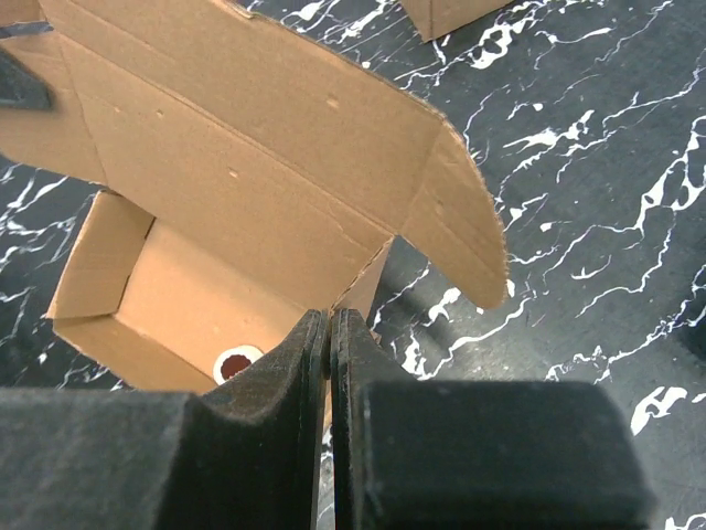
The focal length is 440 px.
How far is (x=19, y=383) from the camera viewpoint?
340 mm

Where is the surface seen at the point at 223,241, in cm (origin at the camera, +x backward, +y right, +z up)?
(-22.3, -6.7, 1.4)

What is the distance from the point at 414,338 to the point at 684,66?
0.261 metres

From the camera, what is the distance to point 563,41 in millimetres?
316

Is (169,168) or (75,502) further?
(169,168)

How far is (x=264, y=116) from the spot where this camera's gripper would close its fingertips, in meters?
0.073

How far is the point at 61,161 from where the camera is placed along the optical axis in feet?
0.752

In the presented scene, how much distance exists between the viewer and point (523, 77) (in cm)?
31.5

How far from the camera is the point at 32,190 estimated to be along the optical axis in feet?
1.268

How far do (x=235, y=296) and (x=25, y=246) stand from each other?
0.228m

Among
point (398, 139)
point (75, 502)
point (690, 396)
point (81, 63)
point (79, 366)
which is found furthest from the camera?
point (79, 366)

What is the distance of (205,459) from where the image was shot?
0.143ft

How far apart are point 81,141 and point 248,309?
0.132 m

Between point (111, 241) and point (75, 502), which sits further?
point (111, 241)

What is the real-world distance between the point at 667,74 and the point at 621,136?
0.183 feet

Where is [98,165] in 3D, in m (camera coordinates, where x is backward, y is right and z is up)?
(-0.230, -0.136, 0.056)

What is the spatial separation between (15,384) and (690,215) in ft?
1.640

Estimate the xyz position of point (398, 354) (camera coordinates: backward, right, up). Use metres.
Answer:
(-0.285, 0.029, -0.056)

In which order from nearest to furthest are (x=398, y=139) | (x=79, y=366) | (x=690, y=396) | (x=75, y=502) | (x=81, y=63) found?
1. (x=75, y=502)
2. (x=398, y=139)
3. (x=81, y=63)
4. (x=690, y=396)
5. (x=79, y=366)

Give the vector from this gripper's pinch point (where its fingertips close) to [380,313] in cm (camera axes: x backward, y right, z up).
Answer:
(-14.5, 2.6, -1.3)

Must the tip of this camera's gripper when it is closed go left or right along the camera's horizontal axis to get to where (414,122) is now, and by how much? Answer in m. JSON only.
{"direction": "right", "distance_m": 0.025}

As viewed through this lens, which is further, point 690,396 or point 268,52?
point 690,396

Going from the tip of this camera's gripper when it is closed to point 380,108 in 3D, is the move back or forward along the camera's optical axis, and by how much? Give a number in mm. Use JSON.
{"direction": "back", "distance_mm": 23}

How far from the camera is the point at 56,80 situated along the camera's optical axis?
0.643 ft

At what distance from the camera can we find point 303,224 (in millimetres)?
180

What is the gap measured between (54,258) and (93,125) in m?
0.207

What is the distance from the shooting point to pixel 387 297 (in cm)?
29.5
